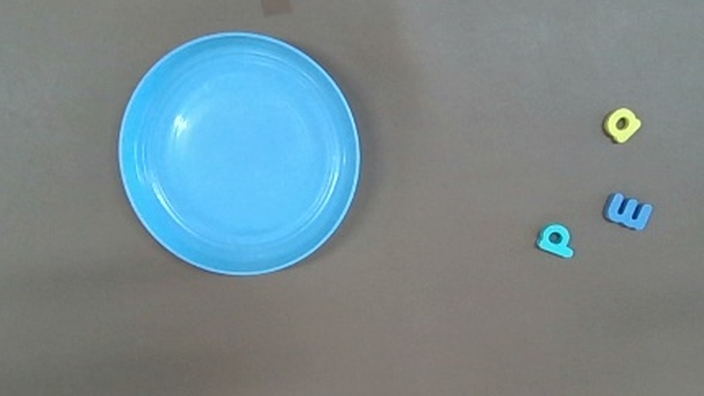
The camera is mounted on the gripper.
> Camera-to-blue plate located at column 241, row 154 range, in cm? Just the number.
54
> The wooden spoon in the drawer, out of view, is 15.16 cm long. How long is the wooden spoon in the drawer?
15.16 cm long
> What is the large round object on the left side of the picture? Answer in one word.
Plate
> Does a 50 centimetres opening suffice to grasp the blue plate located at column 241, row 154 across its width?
yes
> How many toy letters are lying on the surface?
There are three toy letters.
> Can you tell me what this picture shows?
A round blue plate sits on a brownish surface, with yellow, blue and teal toy letters off to the right.
